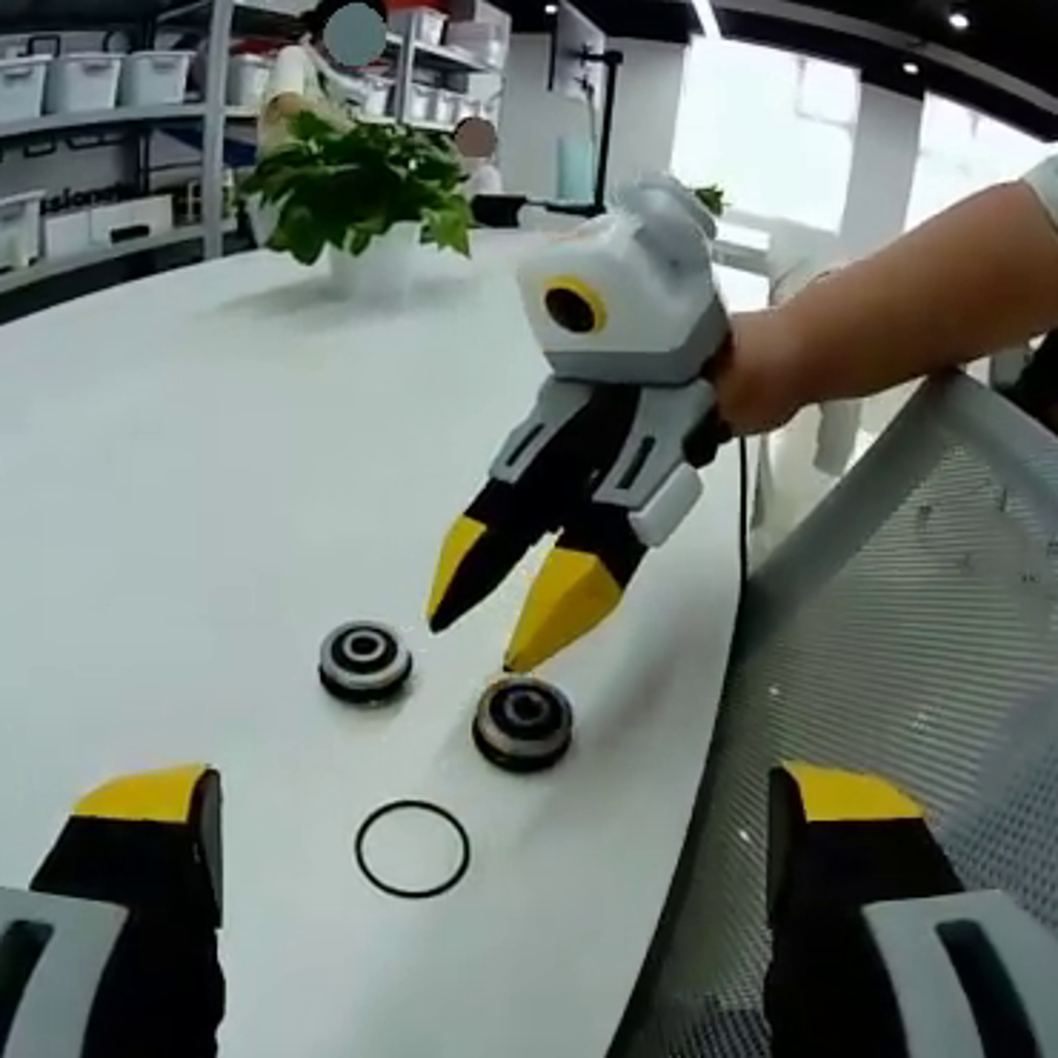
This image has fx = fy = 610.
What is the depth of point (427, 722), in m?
0.261
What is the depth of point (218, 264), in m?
1.155
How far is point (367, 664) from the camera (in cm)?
26.2
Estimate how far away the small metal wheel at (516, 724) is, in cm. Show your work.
True size: about 4.2 cm
Edge pixels: (473, 724), (570, 724)
Size in the image = 570 - 473 = 97 px
Distance = focal length * true size / size in the image = 610 * 4.2 / 97 = 26.4 cm
